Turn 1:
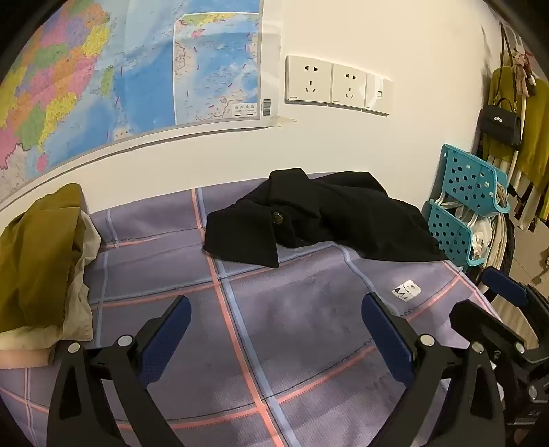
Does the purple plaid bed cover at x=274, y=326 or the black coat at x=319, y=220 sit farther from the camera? the black coat
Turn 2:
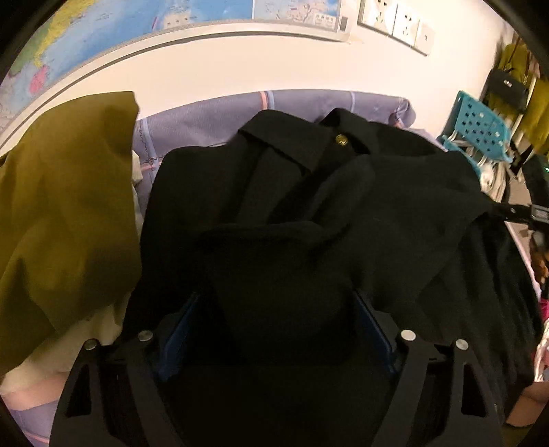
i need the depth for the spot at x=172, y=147 9.1 inches
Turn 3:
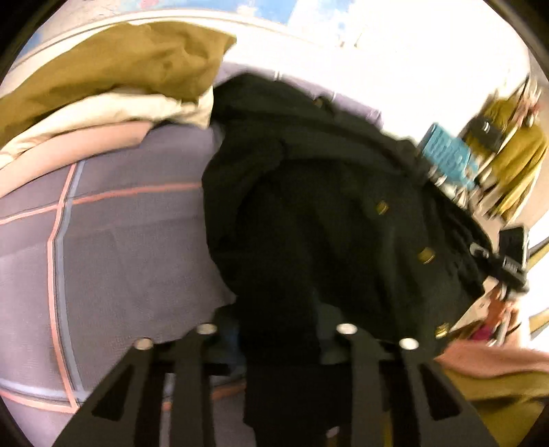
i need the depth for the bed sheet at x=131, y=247 4.4 inches
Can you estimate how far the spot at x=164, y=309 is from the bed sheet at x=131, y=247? 1.8 inches
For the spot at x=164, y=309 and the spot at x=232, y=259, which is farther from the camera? the spot at x=232, y=259
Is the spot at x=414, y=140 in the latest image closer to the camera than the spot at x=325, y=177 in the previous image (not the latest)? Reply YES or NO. NO
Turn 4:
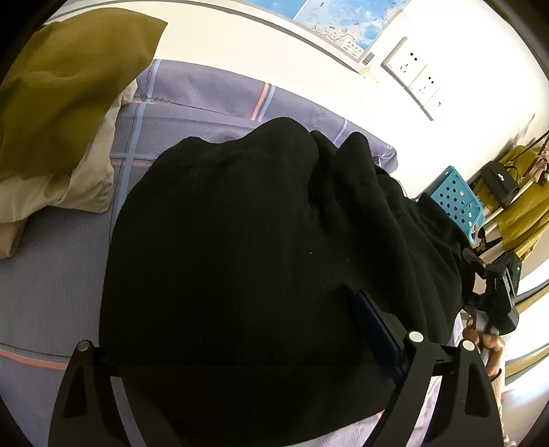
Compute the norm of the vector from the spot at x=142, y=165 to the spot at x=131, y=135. 1.7 inches
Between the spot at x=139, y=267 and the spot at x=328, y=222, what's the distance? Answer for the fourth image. 4.5 inches
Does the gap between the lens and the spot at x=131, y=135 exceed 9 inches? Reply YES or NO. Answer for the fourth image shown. NO
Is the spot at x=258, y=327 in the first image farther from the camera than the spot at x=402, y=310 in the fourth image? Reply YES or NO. YES
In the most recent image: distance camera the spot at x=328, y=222 5.4 inches
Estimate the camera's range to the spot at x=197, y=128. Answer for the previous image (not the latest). 8.1 inches
